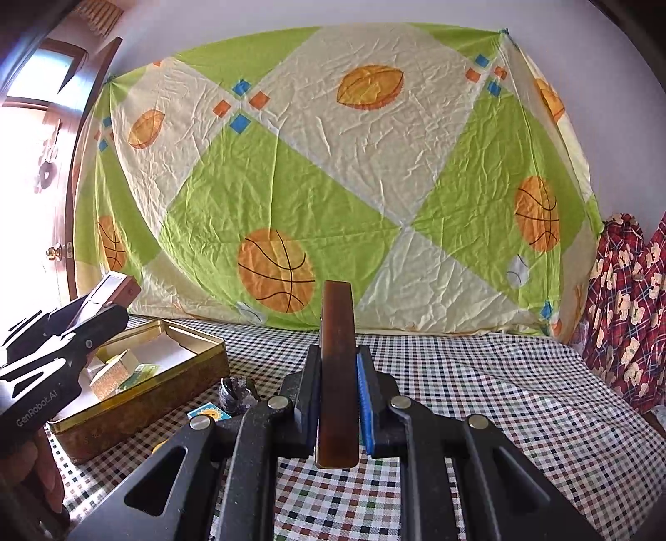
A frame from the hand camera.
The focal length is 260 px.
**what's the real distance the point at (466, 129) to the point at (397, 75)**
roughly 180 millimetres

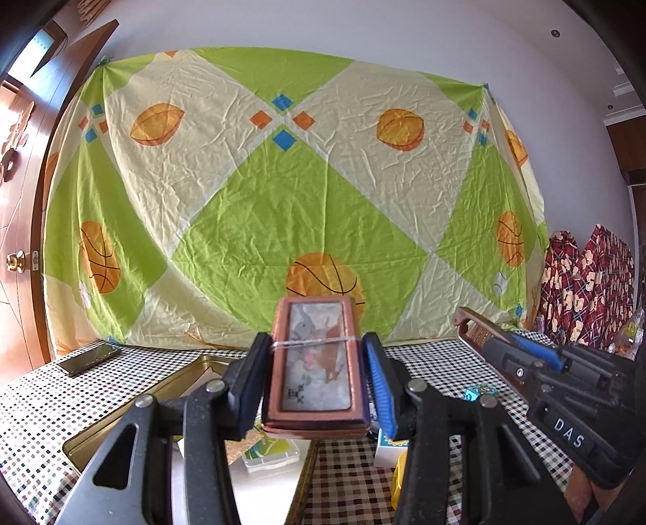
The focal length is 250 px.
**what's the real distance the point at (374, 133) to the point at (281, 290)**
roughly 389 millimetres

